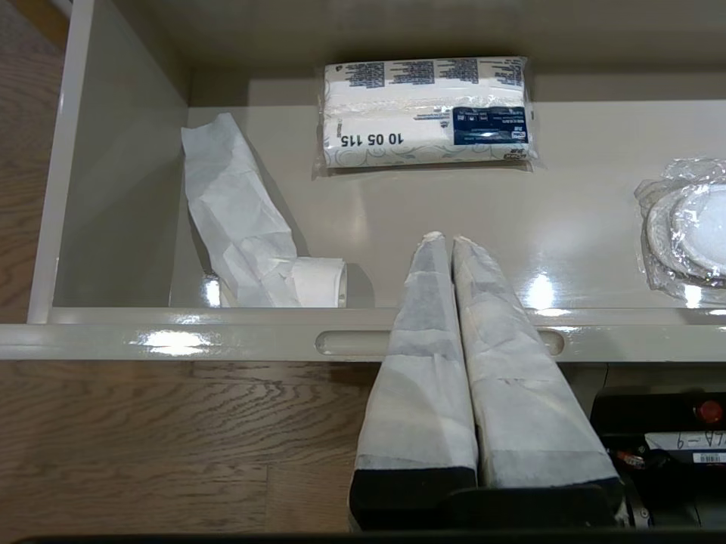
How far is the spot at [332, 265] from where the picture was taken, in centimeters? 42.5
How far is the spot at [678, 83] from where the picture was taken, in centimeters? 47.7
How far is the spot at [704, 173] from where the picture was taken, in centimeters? 45.3
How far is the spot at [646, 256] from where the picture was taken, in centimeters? 44.5
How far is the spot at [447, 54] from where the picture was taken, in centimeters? 48.2
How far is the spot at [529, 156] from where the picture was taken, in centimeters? 45.6
